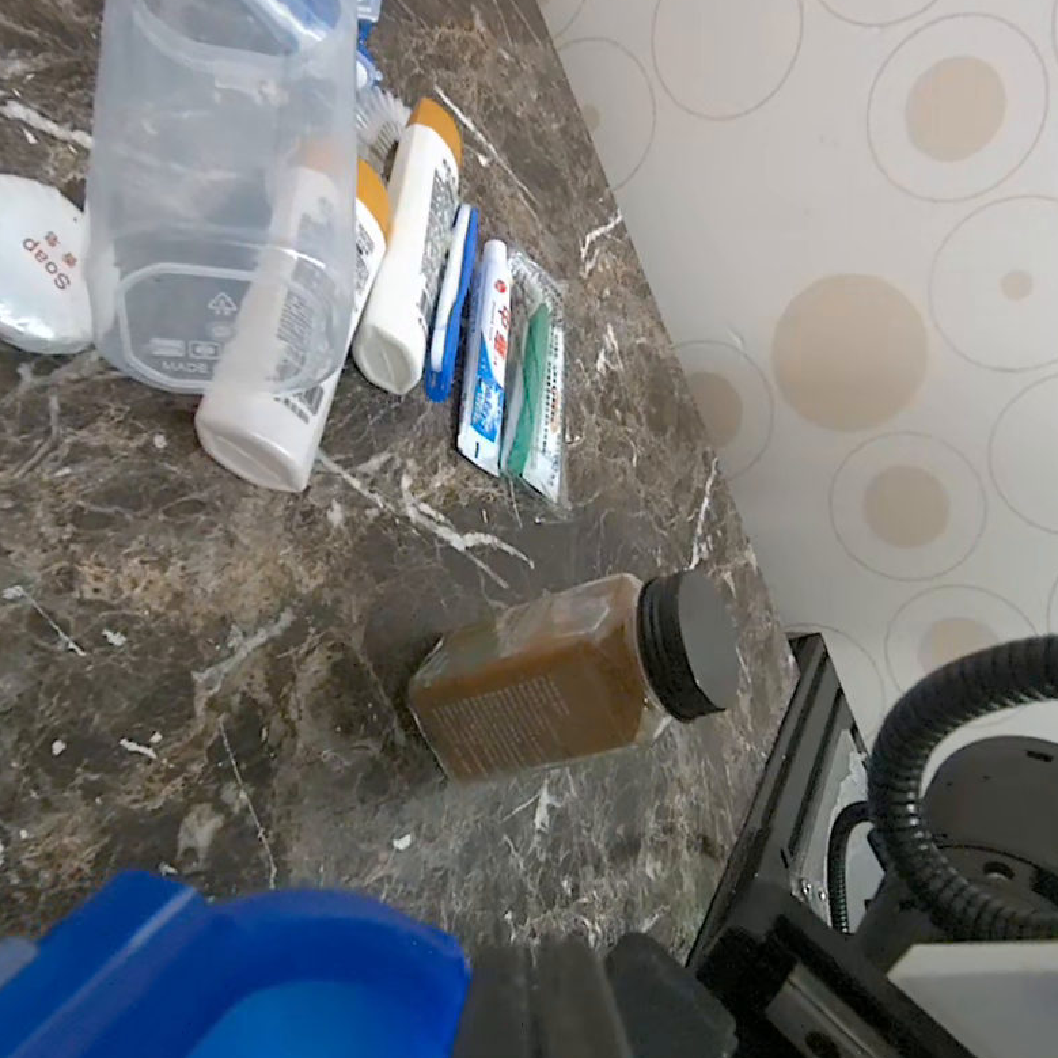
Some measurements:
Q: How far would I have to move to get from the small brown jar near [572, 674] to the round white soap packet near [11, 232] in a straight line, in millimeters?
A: Roughly 195 millimeters.
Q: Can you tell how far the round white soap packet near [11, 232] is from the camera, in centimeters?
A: 23.6 centimeters or so.
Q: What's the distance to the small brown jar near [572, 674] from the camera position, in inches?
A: Roughly 11.2 inches from the viewpoint.
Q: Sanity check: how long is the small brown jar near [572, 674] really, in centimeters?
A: Around 11.1 centimeters long.
